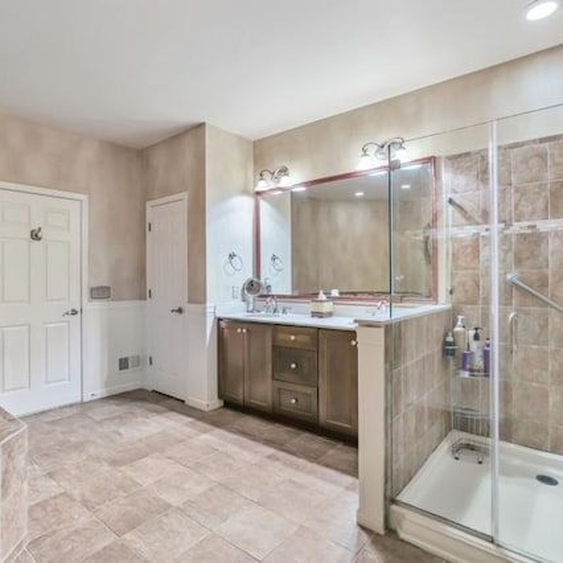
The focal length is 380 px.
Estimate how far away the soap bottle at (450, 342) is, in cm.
257.8
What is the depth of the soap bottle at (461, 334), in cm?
261.3
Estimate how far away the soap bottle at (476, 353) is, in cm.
256.1
